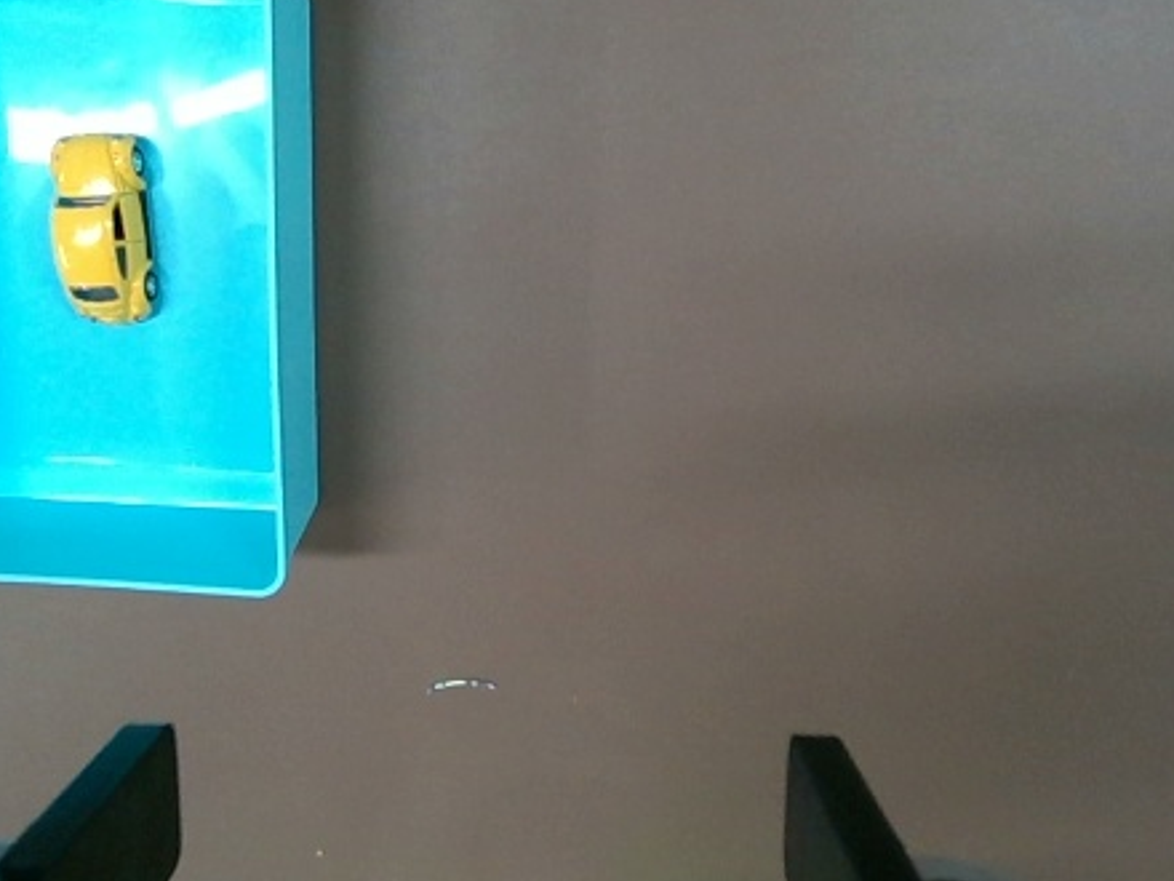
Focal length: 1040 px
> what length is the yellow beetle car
4.0 in
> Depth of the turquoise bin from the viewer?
24.6 in
